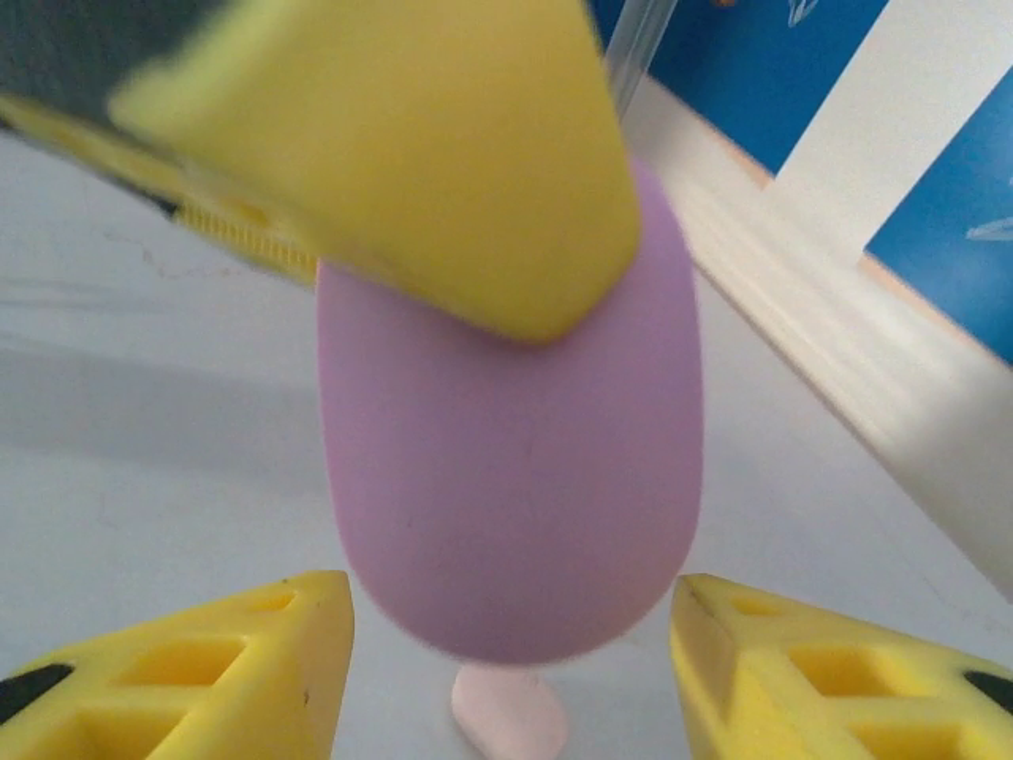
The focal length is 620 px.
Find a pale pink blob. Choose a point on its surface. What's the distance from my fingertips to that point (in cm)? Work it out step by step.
Where the fingertips would meet: pixel (512, 603), depth ≈ 9.4 cm
Pale pink blob: pixel (507, 716), depth ≈ 31.5 cm
Forward = object depth - fingertip depth = 31.5 - 9.4 = 22.1 cm
Right of the fingertips ≈ 0.1 cm
Down from the fingertips ≈ 13.9 cm
Distance = √(forward² + right² + down²) = √(22.1² + 0.1² + 13.9²) = 26.1 cm
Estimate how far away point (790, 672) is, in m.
0.063
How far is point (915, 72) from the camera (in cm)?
52.4
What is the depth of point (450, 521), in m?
0.068
